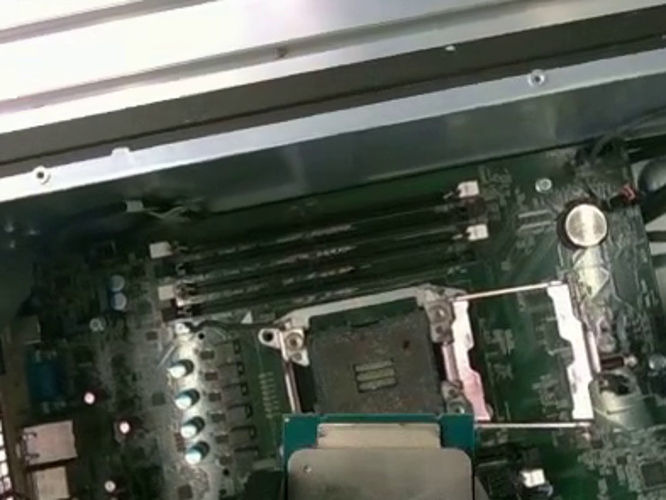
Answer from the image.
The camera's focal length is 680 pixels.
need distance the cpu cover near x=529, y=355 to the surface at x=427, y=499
18.6 cm
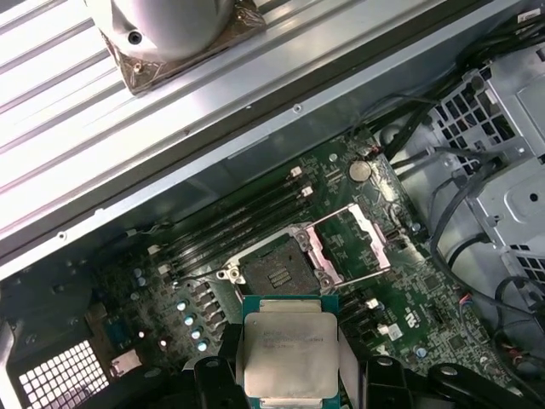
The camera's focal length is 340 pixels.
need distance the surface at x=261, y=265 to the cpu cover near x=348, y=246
8.3 cm
